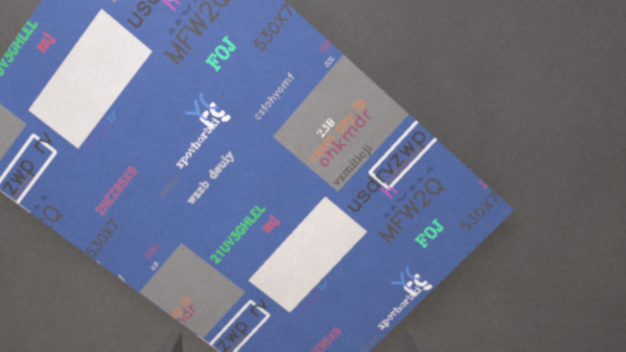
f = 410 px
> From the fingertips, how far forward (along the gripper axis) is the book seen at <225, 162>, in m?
~0.105 meters.
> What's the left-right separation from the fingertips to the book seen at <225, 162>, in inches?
1.3 inches left.
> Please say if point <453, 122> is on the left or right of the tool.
Right.
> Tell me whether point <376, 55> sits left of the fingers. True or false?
False.
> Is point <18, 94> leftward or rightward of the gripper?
Left.
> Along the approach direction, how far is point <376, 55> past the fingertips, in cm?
~11.3 centimeters.
